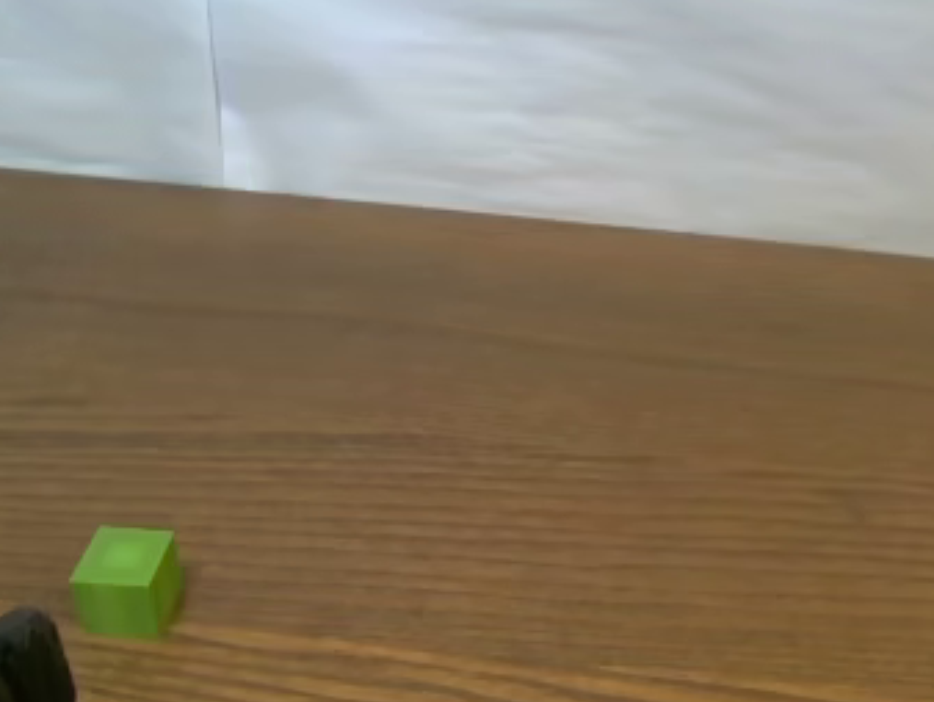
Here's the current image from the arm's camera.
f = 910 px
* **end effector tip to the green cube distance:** 0.24 m
